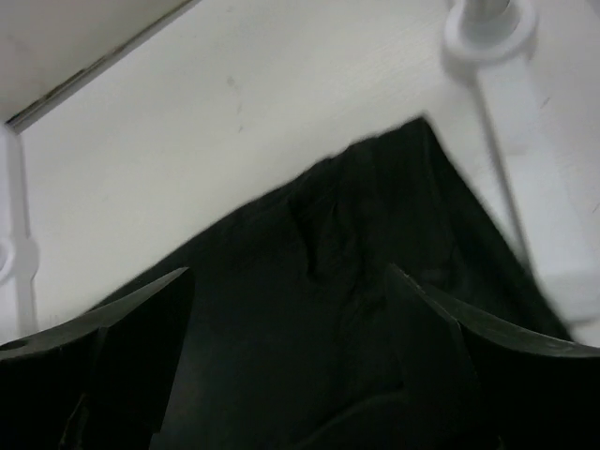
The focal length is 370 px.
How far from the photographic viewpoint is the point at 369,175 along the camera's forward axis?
0.269 m

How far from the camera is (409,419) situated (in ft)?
0.720

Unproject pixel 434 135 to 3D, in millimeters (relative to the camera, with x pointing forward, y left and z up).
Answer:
(258, -93, 65)

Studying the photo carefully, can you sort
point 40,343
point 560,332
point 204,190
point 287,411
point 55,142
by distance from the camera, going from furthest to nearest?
point 55,142 → point 204,190 → point 287,411 → point 560,332 → point 40,343

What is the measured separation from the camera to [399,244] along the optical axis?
24.7cm

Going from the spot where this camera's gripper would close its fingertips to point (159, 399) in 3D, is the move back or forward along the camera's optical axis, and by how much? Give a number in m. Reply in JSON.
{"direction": "back", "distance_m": 0.033}

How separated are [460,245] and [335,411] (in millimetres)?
134

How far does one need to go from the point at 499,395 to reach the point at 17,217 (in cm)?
51.6

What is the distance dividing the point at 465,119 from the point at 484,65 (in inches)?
1.39

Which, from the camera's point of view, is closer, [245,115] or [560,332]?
[560,332]

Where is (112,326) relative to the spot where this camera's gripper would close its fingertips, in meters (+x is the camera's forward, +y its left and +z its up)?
(-0.060, 0.041, -0.005)

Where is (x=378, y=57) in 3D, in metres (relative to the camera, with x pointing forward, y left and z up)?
(0.292, -0.061, 0.135)

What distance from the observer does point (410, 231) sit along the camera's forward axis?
24.5 cm

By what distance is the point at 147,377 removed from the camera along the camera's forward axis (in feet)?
0.353

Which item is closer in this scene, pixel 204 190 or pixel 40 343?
pixel 40 343

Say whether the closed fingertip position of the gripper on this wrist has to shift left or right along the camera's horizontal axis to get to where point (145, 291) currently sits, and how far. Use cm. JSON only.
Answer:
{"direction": "left", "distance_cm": 4.4}

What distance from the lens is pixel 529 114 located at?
0.225 m

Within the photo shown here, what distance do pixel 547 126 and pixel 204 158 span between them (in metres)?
0.270

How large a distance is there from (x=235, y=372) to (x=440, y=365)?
211 mm

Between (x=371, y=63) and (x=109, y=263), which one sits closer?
(x=371, y=63)

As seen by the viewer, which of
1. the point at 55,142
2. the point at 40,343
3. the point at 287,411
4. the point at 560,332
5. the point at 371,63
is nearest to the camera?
the point at 40,343

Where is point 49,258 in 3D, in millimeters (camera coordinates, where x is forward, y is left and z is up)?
(414, 285, -35)

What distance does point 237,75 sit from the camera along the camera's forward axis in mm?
351

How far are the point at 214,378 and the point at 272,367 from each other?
0.052m

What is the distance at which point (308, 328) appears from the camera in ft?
0.852

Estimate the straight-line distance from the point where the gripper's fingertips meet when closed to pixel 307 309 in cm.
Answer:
12.1

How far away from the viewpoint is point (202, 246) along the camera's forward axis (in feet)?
1.047
